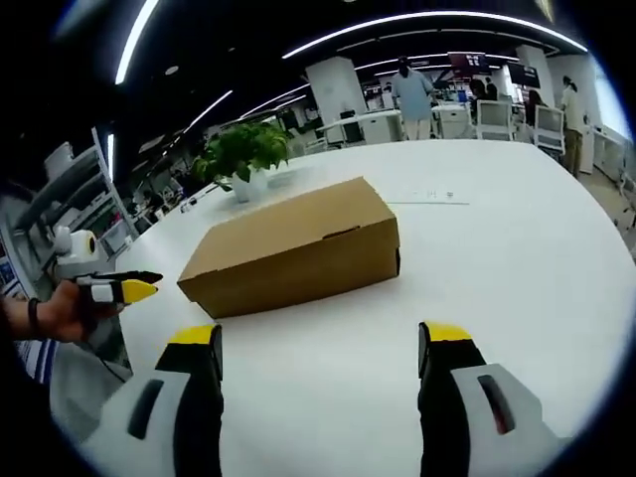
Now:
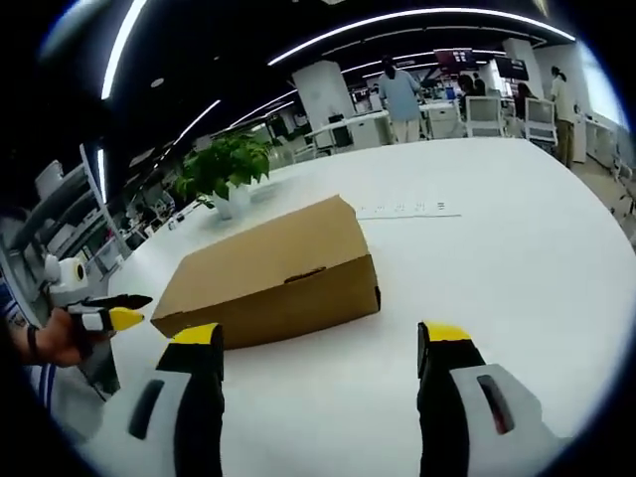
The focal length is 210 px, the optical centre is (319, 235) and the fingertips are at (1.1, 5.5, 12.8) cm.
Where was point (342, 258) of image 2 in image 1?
[371, 221]
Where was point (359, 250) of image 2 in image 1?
[384, 216]
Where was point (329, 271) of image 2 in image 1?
[361, 230]
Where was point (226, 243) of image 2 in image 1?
[251, 216]
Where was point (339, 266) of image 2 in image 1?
[369, 226]
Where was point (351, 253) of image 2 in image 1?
[379, 217]
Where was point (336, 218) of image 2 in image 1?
[360, 194]
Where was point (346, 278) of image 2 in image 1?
[372, 239]
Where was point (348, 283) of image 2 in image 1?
[375, 244]
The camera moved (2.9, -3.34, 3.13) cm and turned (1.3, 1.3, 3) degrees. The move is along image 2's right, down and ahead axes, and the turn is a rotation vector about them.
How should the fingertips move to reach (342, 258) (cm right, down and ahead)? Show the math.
Same point in image 1: (371, 221)
Lens distortion: small
Corrected for the turn = (371, 221) rotated by (-1.3, -1.3, -3) degrees = (365, 223)
Parallax in y = 223 - 258 = -35 px
Pixels from centre = 223 - 235 = -12 px
Depth = (focal length * move down - pixels from centre * move ahead) / parallax = (210 * (-3.34) - (-12) * 3.13) / (-35) = (-701.4 - (-37.56)) / (-35) = -663.84 / (-35) = 19.0 cm
Right of the camera = (x - centre x) * depth / focal length = (342 - 319) * 19.0 / 210 = 2.1 cm
Down from the camera = (y - centre y) * depth / focal length = (258 - 235) * 19.0 / 210 = 2.1 cm
Offset = (right, down, depth) - fingertips = (2.1, 2.1, 19.0) - (1.1, 5.5, 12.8) = (1.0, -3.4, 6.2) cm
Between the fingers? no
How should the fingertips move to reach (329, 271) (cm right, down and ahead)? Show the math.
Same point in image 1: (361, 230)
Lens distortion: small
Corrected for the turn = (361, 230) rotated by (-1.3, -1.3, -3) degrees = (356, 233)
Parallax in y = 233 - 271 = -38 px
Pixels from centre = 233 - 235 = -2 px
Depth = (focal length * move down - pixels from centre * move ahead) / parallax = (210 * (-3.34) - (-2) * 3.13) / (-38) = (-701.4 - (-6.26)) / (-38) = -695.14 / (-38) = 18.3 cm
Right of the camera = (x - centre x) * depth / focal length = (329 - 319) * 18.3 / 210 = 0.9 cm
Down from the camera = (y - centre y) * depth / focal length = (271 - 235) * 18.3 / 210 = 3.1 cm
Offset = (right, down, depth) - fingertips = (0.9, 3.1, 18.3) - (1.1, 5.5, 12.8) = (-0.2, -2.4, 5.5) cm
Between the fingers? no
